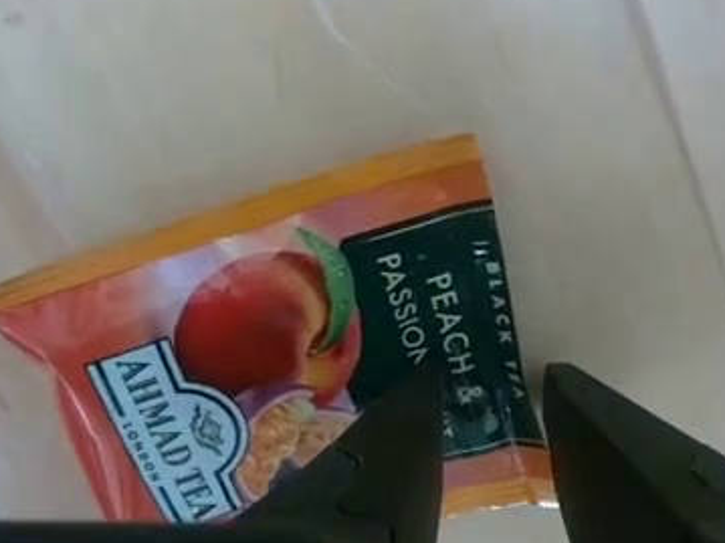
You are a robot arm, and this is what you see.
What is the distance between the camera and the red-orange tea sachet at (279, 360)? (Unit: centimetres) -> 10.4cm
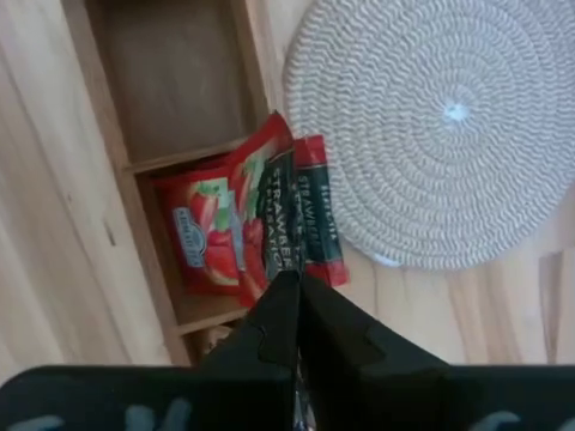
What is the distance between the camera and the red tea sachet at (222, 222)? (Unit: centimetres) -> 17.4cm
